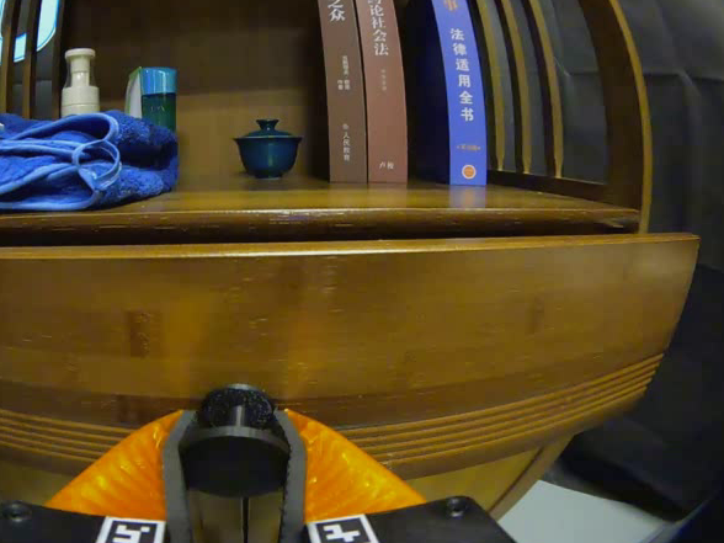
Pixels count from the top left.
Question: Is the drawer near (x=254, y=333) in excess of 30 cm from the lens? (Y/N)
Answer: N

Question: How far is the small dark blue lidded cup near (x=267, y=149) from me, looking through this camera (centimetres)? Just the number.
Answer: 38.1

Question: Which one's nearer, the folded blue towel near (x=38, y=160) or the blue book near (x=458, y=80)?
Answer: folded blue towel

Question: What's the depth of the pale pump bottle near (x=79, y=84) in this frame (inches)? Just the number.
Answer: 11.8

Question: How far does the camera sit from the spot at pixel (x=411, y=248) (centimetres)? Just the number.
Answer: 14.7

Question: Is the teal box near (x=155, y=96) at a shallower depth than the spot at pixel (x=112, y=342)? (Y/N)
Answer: N

